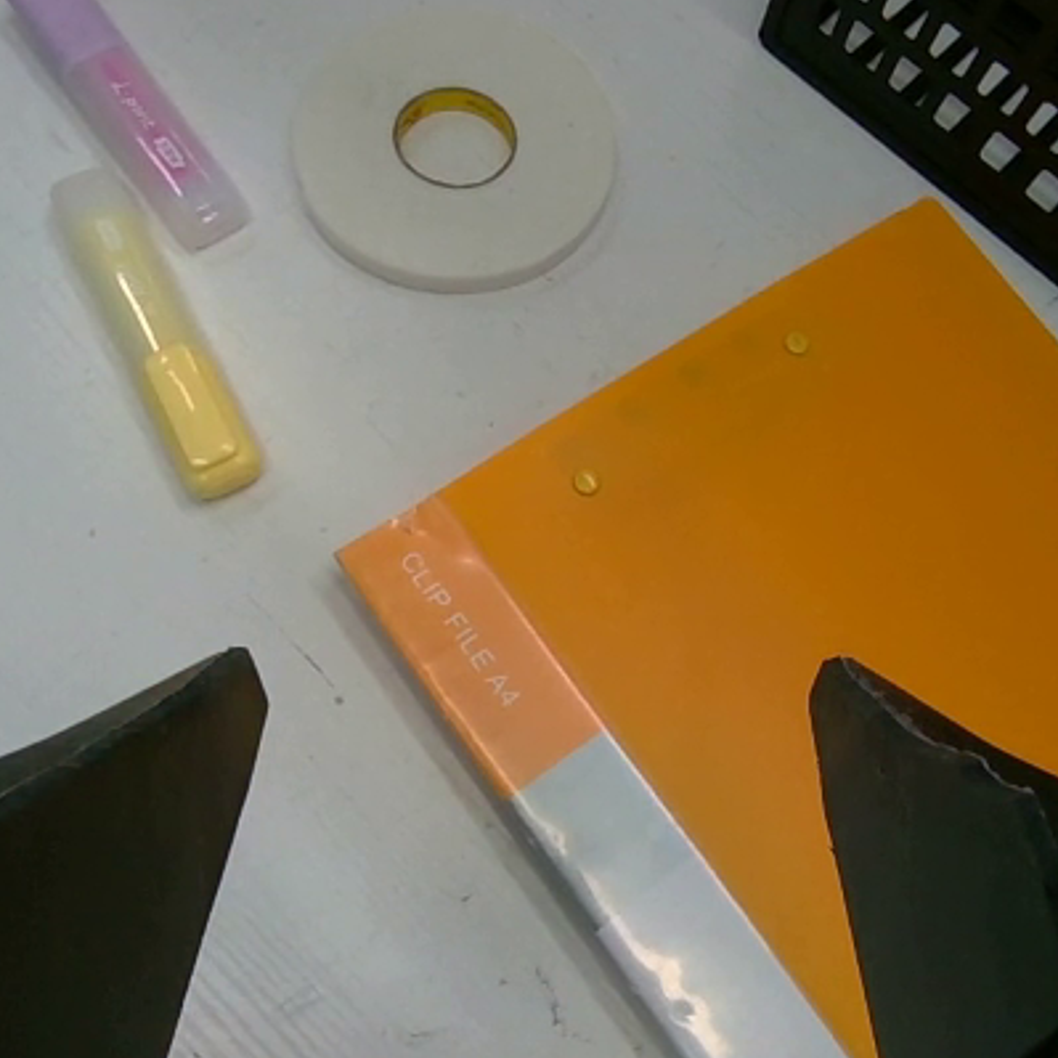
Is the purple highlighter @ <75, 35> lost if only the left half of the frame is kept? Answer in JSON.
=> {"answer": "no"}
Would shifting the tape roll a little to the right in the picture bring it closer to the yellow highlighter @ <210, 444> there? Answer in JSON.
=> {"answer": "no"}
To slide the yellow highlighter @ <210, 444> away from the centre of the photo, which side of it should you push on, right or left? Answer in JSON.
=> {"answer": "right"}
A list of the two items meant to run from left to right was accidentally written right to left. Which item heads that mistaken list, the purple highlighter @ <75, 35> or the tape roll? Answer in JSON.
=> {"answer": "the tape roll"}
